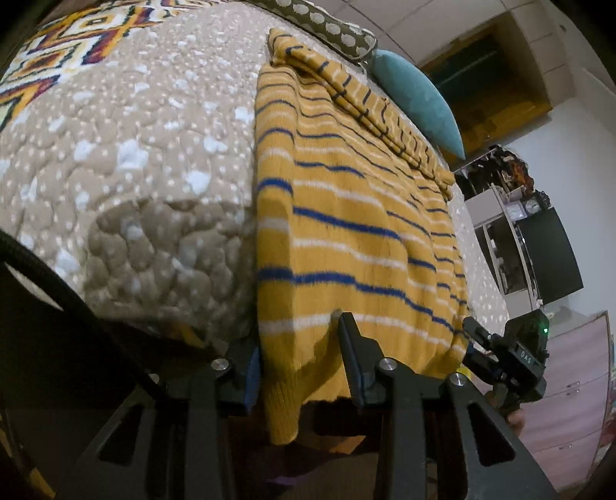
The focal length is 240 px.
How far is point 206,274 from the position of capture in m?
0.10

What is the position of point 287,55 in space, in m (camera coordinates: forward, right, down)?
(0.198, -0.021, -0.232)

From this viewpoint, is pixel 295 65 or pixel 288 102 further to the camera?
pixel 295 65

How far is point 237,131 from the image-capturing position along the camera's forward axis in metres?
0.13

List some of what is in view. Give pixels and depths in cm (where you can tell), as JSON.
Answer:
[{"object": "quilt", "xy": [146, 162], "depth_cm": 8.6}, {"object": "dark screen", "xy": [551, 254]}]

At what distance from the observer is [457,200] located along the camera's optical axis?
0.54 meters

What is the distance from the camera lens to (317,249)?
124 mm

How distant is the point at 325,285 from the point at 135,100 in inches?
6.06

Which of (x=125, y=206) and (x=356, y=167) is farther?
(x=356, y=167)

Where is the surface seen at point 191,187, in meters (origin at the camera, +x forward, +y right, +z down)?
(0.098, -0.054, -0.033)

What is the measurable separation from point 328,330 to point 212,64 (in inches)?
9.44

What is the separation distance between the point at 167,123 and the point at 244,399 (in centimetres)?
13.4

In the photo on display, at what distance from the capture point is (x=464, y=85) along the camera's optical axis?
6.627 feet

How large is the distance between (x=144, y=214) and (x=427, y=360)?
243mm

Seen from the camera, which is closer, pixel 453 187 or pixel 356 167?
pixel 356 167

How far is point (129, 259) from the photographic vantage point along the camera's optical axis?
8.2 centimetres

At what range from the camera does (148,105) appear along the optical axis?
9.1cm

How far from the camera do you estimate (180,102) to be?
0.357 feet
